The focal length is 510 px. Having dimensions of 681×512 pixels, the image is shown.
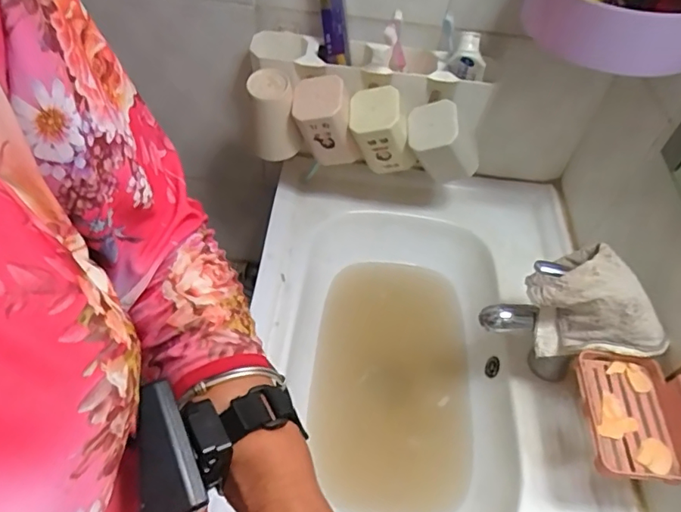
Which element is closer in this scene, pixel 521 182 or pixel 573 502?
pixel 573 502

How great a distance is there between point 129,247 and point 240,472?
14.4cm

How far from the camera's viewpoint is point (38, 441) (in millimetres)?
193

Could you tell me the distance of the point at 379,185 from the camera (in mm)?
849

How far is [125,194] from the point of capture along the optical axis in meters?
0.277

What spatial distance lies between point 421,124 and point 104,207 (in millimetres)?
466

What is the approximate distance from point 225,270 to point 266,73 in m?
0.381

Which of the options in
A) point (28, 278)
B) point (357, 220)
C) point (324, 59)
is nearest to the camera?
point (28, 278)

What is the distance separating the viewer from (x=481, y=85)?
640 millimetres

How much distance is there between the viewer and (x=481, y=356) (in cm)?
73.3

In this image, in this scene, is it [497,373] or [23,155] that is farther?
[497,373]

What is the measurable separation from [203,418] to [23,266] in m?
0.123

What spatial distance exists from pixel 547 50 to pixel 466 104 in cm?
12.0

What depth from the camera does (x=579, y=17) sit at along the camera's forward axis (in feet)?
1.645

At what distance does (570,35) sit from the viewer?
0.542 metres

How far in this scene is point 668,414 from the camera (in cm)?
50.2

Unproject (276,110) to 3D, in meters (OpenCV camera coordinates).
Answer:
(-0.079, -0.180, 0.628)

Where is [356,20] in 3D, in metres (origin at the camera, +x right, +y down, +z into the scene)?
(0.021, -0.307, 0.664)

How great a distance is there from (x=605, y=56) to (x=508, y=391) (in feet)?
1.348

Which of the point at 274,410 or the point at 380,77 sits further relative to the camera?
the point at 380,77

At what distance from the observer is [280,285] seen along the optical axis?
710 mm

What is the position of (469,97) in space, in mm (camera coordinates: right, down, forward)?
(168, -207, 665)

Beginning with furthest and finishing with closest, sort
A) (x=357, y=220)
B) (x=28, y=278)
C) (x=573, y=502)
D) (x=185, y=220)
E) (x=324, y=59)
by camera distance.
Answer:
(x=357, y=220)
(x=324, y=59)
(x=573, y=502)
(x=185, y=220)
(x=28, y=278)
